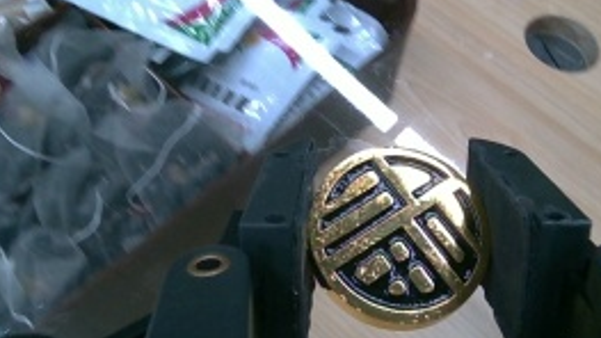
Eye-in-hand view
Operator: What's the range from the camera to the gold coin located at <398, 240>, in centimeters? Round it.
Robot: The gold coin located at <398, 240> sits about 9 cm away.
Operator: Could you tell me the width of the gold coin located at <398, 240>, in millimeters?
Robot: Around 31 mm, I'd say.
